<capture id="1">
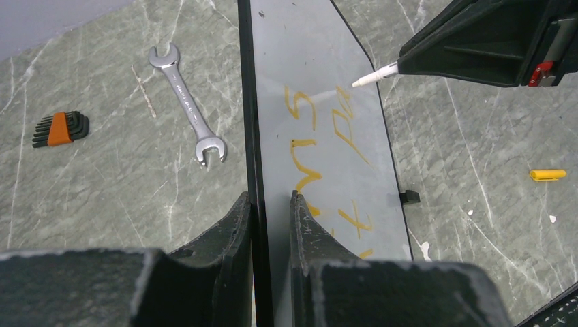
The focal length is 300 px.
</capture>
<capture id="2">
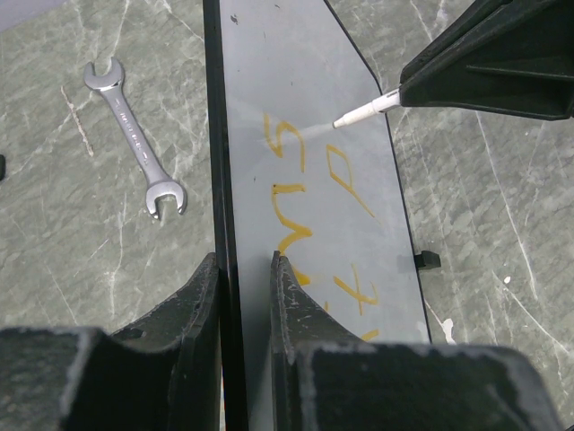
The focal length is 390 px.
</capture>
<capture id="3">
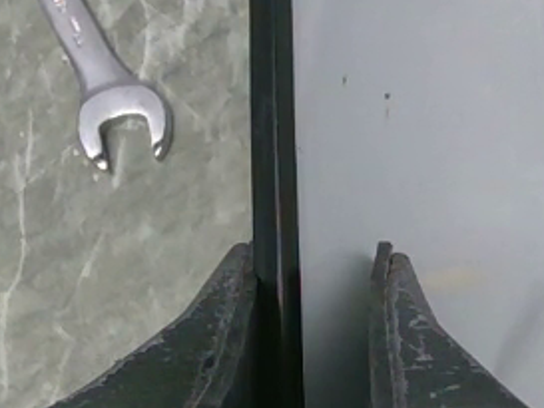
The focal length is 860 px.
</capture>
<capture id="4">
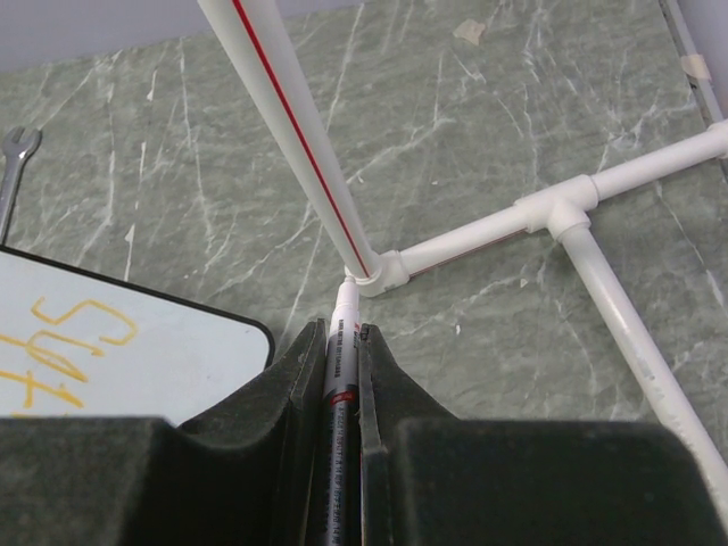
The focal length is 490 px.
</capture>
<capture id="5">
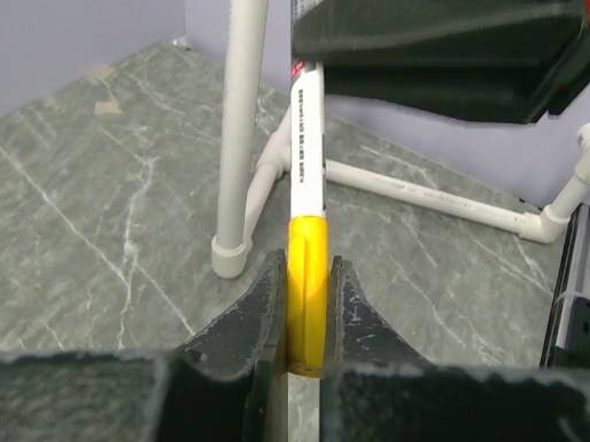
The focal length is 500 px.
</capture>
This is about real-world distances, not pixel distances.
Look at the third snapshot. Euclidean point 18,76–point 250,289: 13.3 inches
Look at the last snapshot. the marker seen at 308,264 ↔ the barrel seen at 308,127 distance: 1.6 inches
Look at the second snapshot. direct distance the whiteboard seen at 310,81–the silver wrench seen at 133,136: 10.6 inches
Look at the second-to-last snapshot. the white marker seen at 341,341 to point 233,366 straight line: 12.6 inches
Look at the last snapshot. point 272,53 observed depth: 31.6 inches
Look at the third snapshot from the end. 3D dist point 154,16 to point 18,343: 6.6 inches
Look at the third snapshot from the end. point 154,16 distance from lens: 16.9 inches
